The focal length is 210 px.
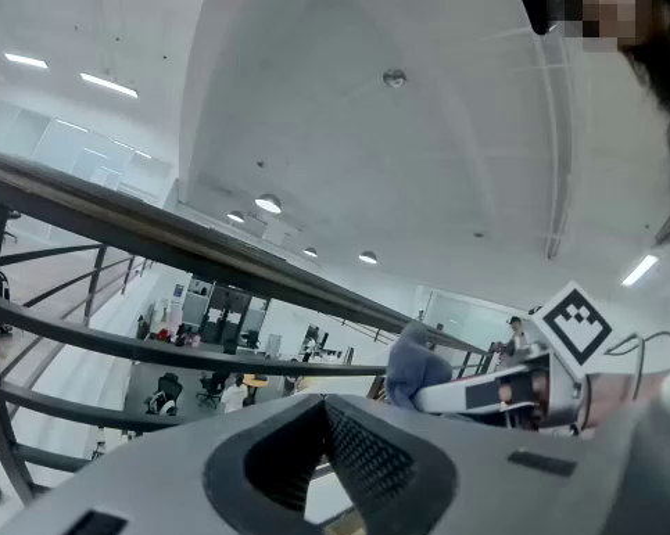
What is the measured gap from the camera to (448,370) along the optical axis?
0.638 feet

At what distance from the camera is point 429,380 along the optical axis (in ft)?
0.590

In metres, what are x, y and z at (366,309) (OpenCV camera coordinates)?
(0.103, 0.134, 0.656)

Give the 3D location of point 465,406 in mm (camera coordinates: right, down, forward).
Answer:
(112, 114, 138)

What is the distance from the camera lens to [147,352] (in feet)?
0.968

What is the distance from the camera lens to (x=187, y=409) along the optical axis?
353.7cm

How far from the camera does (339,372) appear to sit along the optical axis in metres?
0.658

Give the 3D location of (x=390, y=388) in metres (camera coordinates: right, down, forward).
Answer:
(0.054, 0.113, 0.175)

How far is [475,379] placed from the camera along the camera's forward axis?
0.493ft

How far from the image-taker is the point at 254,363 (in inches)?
17.79

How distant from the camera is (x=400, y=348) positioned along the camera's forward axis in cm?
18.9

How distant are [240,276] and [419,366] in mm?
357

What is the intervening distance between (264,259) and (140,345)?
0.998 ft

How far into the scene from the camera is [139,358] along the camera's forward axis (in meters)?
0.284

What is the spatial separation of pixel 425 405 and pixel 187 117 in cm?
285.1
